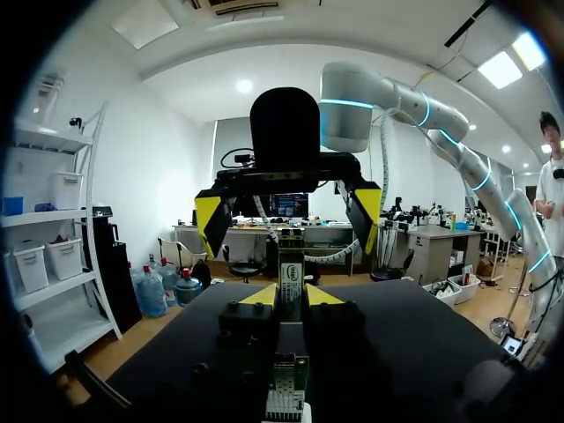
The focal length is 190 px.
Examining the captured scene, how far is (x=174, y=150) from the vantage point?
222.6 centimetres

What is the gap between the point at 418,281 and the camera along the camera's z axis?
150.7cm

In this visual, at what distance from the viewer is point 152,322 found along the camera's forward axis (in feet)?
3.610

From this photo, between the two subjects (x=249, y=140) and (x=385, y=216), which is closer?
(x=385, y=216)

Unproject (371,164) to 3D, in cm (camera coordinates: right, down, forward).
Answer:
(135.3, -86.0, 282.7)

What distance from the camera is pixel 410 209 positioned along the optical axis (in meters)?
2.648

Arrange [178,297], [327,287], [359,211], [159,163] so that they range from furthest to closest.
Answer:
[159,163]
[178,297]
[327,287]
[359,211]

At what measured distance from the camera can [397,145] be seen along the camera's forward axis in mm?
2643

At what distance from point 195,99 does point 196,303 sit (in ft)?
8.905

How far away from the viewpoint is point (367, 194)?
11.3cm

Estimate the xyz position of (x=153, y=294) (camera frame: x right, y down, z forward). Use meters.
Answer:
(-1.223, 0.708, 1.208)

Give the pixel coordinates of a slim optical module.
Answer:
(291, 274)

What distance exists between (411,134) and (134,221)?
14.248 feet

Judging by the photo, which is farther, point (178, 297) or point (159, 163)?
point (159, 163)

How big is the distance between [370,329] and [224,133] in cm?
338.6

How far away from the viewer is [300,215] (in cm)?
272.5

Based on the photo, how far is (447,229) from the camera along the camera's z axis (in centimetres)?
171.7

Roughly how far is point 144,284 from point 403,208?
3559mm
